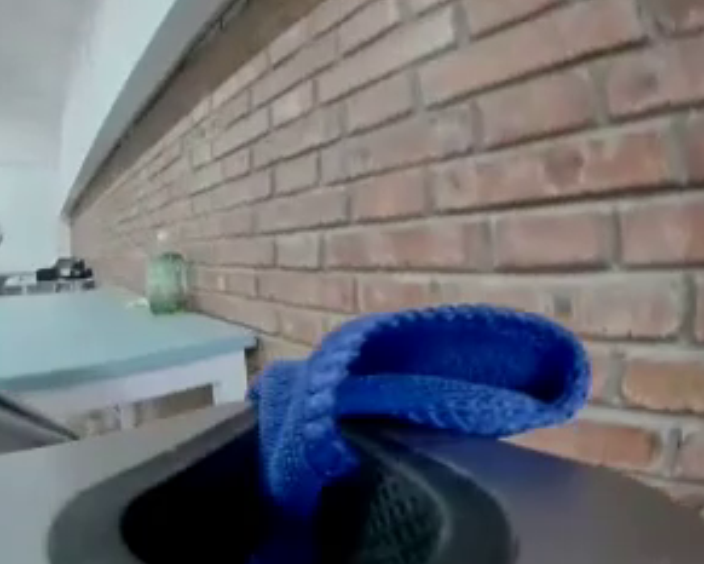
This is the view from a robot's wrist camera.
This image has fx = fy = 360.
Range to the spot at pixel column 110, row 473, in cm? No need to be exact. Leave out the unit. 6
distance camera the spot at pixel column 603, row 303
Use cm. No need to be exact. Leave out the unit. 30
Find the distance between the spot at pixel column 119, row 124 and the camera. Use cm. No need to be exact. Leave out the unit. 115
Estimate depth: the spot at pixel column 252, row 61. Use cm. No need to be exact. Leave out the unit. 61
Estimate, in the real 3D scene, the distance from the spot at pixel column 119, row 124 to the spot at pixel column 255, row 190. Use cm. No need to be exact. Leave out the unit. 99
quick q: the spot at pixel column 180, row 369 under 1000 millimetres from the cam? Yep
